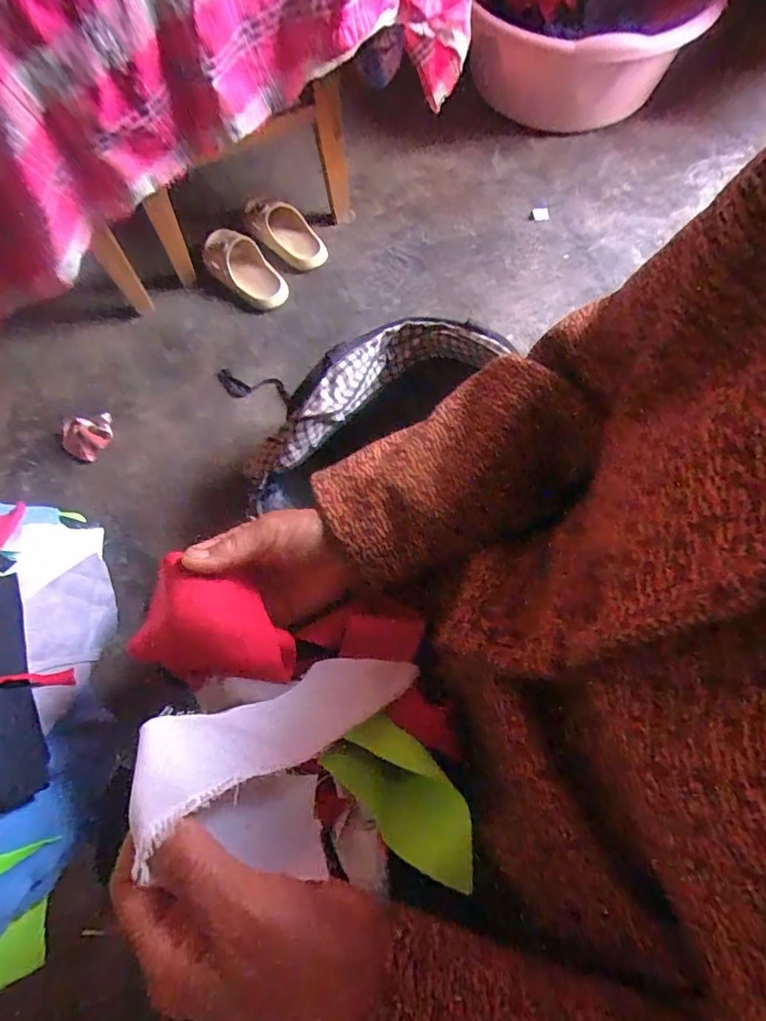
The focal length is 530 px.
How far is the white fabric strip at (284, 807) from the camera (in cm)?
28.6
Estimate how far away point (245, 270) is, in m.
1.032
